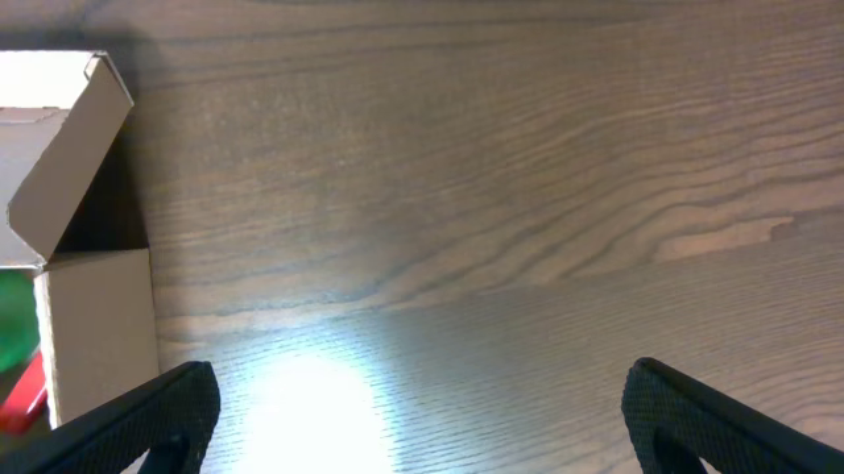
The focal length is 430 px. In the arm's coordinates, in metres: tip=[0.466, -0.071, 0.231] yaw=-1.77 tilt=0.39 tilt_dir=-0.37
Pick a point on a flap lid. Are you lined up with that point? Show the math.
Flap lid: at (66, 144)
Going straight down, the gripper lands at: (398, 265)
Error right in the picture: about -0.189 m
Error up in the picture: about 0.078 m
Picture right, in the arm's axes = (cos(yaw), sin(yaw)) = (cos(-1.77), sin(-1.77)) = (-0.198, -0.980)
Picture up, in the arm's axes = (-sin(yaw), cos(yaw)) = (0.980, -0.198)
Move = error right * picture right + error up * picture up = -0.189 * (-0.198, -0.980) + 0.078 * (0.980, -0.198) = (0.114, 0.170) m
New position = tip + move = (0.466, -0.071) + (0.114, 0.170) = (0.580, 0.099) m
Length of the move = sqrt(0.114^2 + 0.170^2) = 0.205 m
Lined up (within 0.02 m)? 0.205 >= 0.02, so no
